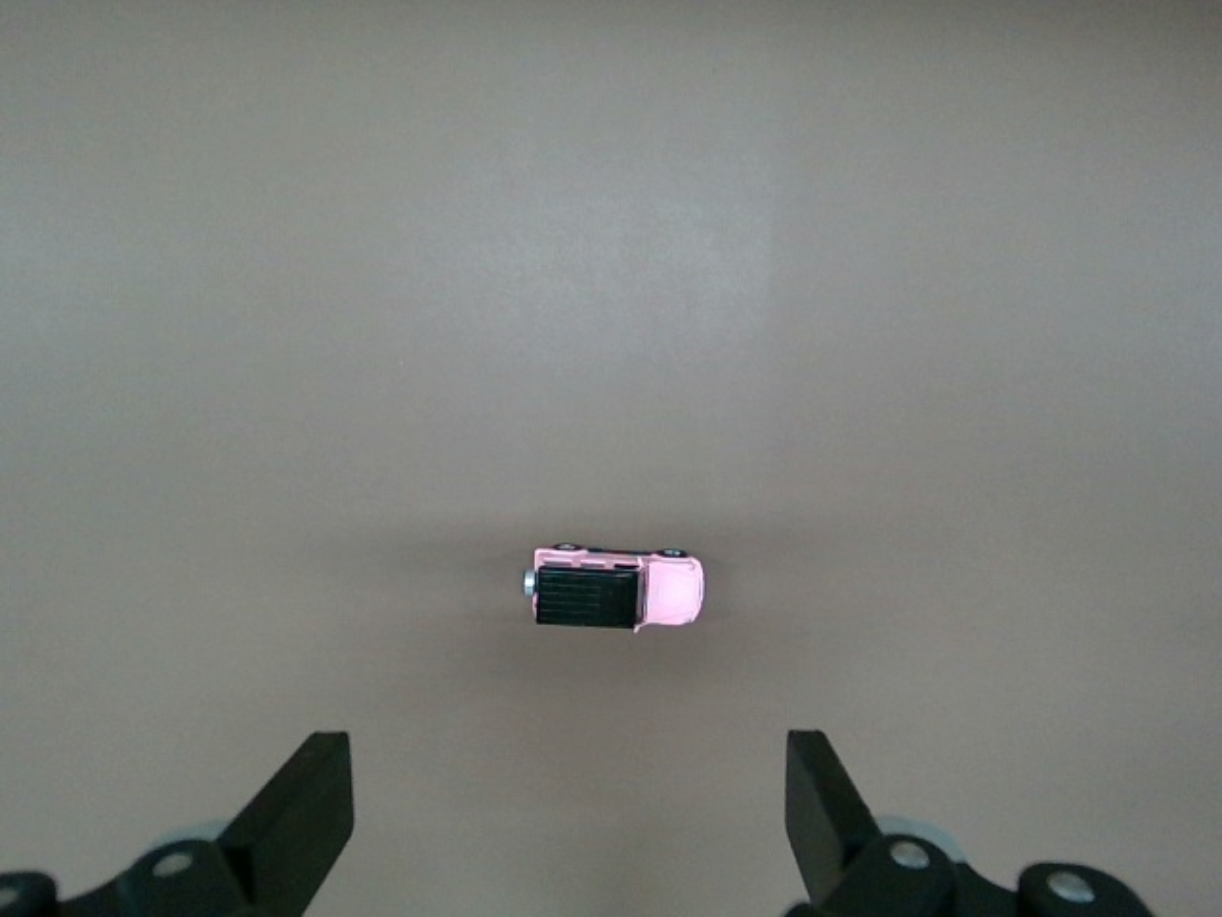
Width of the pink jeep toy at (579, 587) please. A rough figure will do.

around 5 cm

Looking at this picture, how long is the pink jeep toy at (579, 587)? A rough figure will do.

around 13 cm

